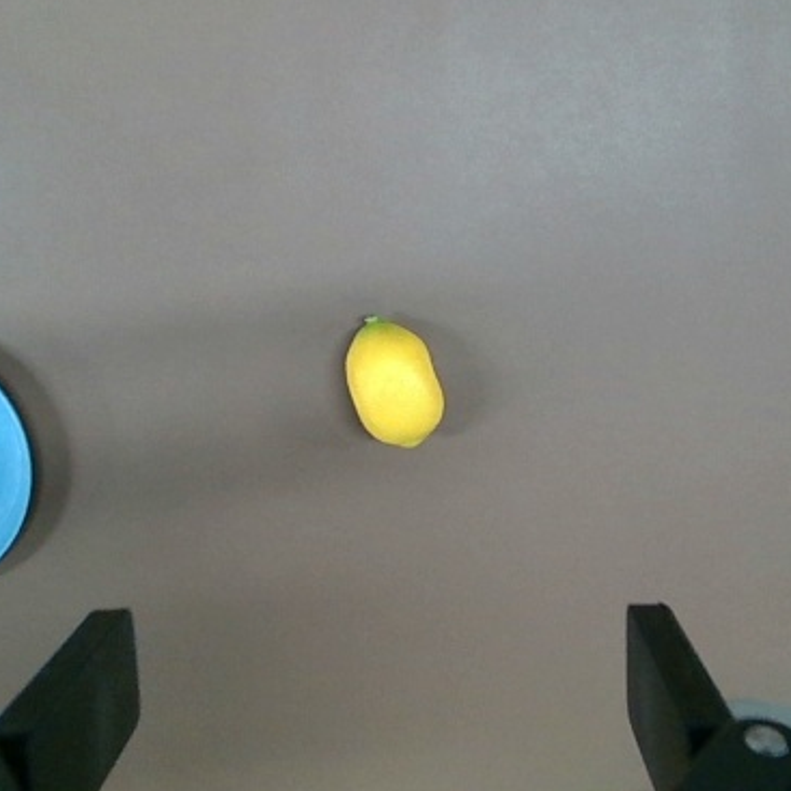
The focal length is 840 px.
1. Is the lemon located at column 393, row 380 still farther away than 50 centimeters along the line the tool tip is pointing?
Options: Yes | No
No
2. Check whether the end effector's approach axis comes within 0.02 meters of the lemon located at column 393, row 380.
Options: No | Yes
No
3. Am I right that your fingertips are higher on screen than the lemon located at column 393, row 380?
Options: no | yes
no
